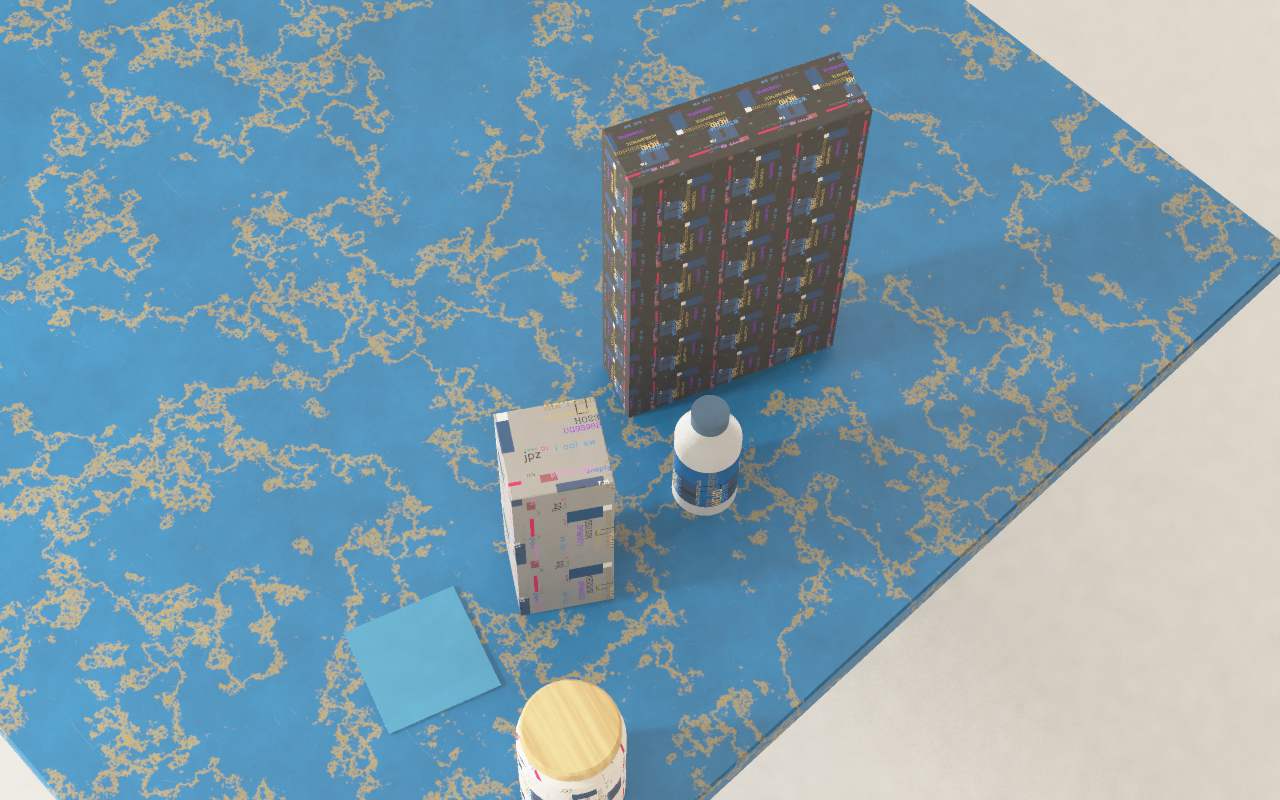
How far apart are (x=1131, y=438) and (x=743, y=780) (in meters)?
0.634

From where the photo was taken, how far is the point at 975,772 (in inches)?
93.78

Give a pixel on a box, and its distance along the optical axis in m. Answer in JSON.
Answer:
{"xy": [729, 230], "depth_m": 1.636}

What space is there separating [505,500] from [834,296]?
337mm

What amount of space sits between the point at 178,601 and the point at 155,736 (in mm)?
113

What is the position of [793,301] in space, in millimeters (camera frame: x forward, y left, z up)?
(1767, -124, 79)

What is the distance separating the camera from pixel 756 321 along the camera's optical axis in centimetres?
177.0

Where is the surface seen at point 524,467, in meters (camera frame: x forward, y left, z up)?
(1.571, 0.083, -0.048)

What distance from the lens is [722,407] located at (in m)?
1.685

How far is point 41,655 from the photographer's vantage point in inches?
67.23

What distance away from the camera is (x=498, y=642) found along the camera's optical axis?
171.8cm

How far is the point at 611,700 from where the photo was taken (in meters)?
1.563

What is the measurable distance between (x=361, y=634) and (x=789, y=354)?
427 mm

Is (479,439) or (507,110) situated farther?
(507,110)

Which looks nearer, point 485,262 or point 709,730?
point 709,730

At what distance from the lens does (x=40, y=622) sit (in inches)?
67.78

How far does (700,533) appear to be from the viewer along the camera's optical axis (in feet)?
5.800
